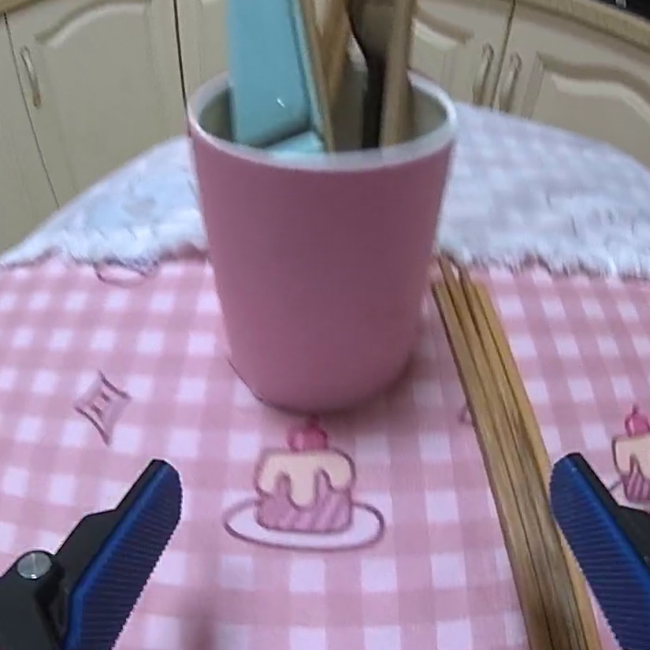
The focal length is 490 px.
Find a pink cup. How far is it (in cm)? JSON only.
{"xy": [321, 244], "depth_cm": 12.6}
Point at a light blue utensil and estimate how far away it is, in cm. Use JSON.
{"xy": [269, 60], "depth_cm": 14.0}
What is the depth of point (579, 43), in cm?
58.7
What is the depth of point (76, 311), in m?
0.21
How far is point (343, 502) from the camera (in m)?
0.17
